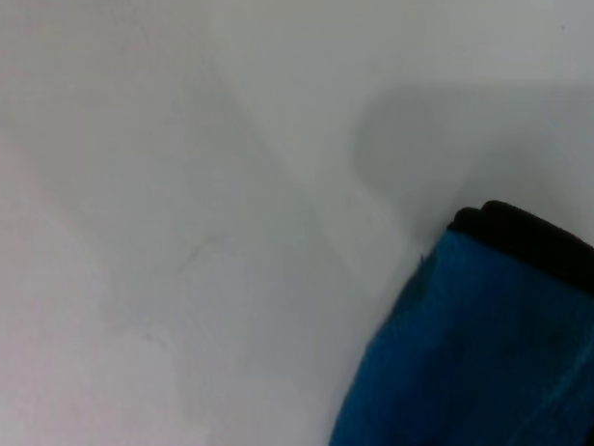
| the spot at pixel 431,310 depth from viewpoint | 19.4 centimetres |
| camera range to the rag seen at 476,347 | 19.1 centimetres |
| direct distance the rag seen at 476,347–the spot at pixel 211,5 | 14.3 centimetres |
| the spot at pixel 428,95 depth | 20.6 centimetres |
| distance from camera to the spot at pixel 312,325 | 19.0 centimetres |
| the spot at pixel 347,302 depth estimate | 19.3 centimetres |
